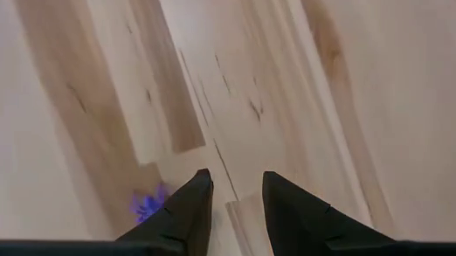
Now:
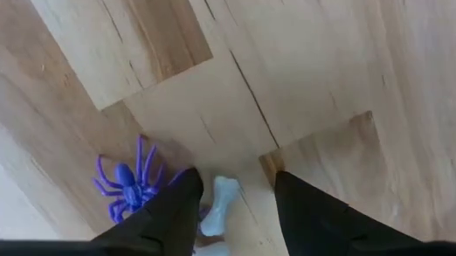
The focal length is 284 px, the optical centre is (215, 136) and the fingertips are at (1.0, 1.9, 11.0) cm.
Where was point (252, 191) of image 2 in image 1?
[220, 230]
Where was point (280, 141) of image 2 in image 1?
[239, 195]
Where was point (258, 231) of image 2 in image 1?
out of view
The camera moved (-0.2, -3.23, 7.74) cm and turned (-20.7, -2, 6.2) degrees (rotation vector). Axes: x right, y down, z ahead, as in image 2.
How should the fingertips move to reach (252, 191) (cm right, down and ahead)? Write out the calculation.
Match in image 1: (220, 230)
Lens distortion: small
Corrected for the turn = (220, 230) rotated by (20.7, 2, -6.2) degrees = (234, 123)
Shift in y = 123 - 191 = -68 px
Pixels from centre = 123 - 136 = -13 px
Depth = (focal length · move down - pixels from centre · move ahead) / shift = (284 · (-3.23) - (-13) · 7.74) / (-68) = (-917.32 - (-100.62)) / (-68) = -816.7 / (-68) = 12.0 cm
Right of the camera = (x - centre x) · depth / focal length = (252 - 215) · 12.0 / 284 = 1.6 cm
Down from the camera = (y - centre y) · depth / focal length = (191 - 136) · 12.0 / 284 = 2.3 cm
From the fingertips = (right, down, depth) - fingertips = (1.6, 2.3, 12.0) - (1.0, 1.9, 11.0) = (0.6, 0.4, 1.0) cm
If I closed now, would that point be between the fingertips? maybe
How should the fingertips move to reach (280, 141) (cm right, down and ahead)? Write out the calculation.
Match in image 1: (239, 195)
Lens distortion: small
Corrected for the turn = (239, 195) rotated by (20.7, 2, -6.2) degrees = (250, 88)
Shift in y = 88 - 141 = -53 px
Pixels from centre = 88 - 136 = -48 px
Depth = (focal length · move down - pixels from centre · move ahead) / shift = (284 · (-3.23) - (-48) · 7.74) / (-53) = (-917.32 - (-371.52)) / (-53) = -545.8 / (-53) = 10.3 cm
Right of the camera = (x - centre x) · depth / focal length = (280 - 215) · 10.3 / 284 = 2.4 cm
Down from the camera = (y - centre y) · depth / focal length = (141 - 136) · 10.3 / 284 = 0.2 cm
From the fingertips = (right, down, depth) - fingertips = (2.4, 0.2, 10.3) - (1.0, 1.9, 11.0) = (1.4, -1.7, -0.7) cm
If I closed now, would that point be between the fingertips? no
